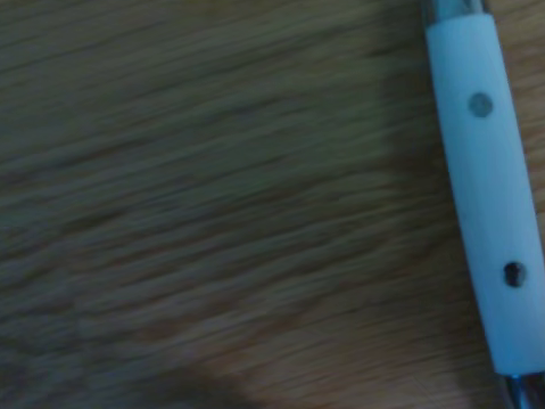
Q1. Set the gripper width for the white handle: how wide is it (cm)? Digits only.
A1. 1.5

Q2. Quick question, how long is the white handle (cm)? Digits only.
A2. 7.3

Q3. The white handle — depth (cm)? Digits only.
A3. 13.8

